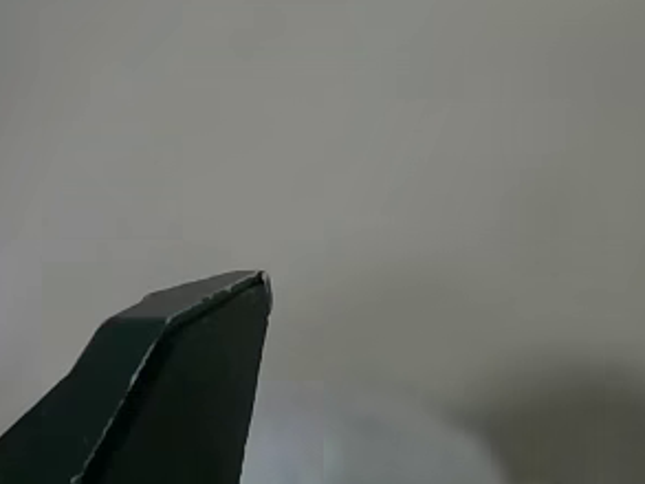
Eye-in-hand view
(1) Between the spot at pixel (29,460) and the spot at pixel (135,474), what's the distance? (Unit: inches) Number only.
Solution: 0.3
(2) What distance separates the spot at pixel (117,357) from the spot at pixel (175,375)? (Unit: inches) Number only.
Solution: 0.2
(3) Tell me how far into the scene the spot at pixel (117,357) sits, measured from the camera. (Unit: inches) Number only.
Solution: 3.0
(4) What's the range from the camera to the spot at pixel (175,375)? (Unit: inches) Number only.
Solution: 3.0
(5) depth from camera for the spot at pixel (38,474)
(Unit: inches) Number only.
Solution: 2.6
